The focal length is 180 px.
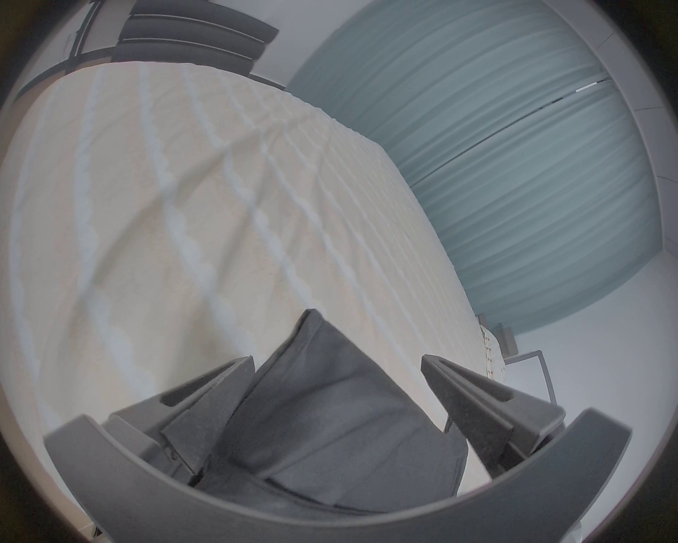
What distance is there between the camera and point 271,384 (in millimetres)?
122

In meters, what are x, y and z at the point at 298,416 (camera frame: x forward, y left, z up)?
(0.121, 0.032, -0.117)

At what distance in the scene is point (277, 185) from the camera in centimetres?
21.7

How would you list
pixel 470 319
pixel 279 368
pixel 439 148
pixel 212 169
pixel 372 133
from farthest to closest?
pixel 372 133
pixel 439 148
pixel 470 319
pixel 212 169
pixel 279 368

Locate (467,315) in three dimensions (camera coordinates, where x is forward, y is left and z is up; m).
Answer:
(0.860, -0.707, -0.240)

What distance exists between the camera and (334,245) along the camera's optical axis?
25.2 cm

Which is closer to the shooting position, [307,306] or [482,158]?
[307,306]

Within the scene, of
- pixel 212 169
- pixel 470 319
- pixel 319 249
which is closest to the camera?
pixel 212 169

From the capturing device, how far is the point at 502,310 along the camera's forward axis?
4.303 ft

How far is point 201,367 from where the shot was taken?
97 millimetres

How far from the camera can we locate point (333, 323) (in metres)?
0.197

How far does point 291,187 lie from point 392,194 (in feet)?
1.636

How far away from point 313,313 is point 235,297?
73 mm

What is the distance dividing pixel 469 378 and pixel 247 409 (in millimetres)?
137

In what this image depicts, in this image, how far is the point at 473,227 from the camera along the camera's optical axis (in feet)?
3.920

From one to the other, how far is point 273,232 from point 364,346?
172 millimetres

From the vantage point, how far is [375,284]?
28.7 centimetres

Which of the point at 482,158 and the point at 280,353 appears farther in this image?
the point at 482,158

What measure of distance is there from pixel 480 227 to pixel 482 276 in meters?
0.425

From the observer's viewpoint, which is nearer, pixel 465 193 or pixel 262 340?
pixel 262 340

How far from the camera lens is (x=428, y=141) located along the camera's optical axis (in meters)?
1.104

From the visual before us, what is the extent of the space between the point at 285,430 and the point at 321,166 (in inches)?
15.11

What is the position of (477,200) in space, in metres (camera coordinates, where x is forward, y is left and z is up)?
(1.106, -1.038, 0.526)
